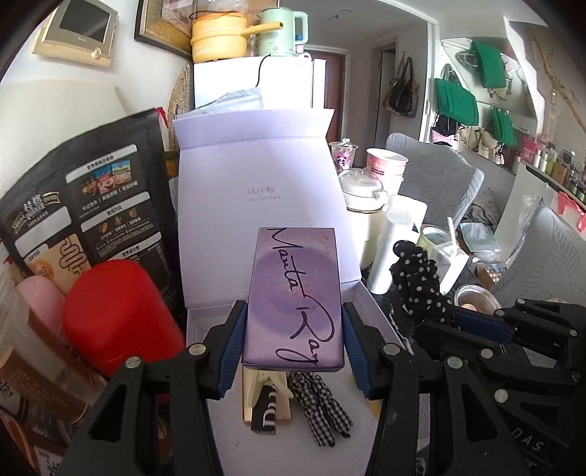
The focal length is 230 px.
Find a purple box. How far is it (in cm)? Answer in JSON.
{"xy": [293, 324], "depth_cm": 10.8}
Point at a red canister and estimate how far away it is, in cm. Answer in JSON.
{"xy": [117, 316], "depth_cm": 12.0}
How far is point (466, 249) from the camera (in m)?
1.330
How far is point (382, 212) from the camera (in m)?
0.319
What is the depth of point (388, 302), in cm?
32.7
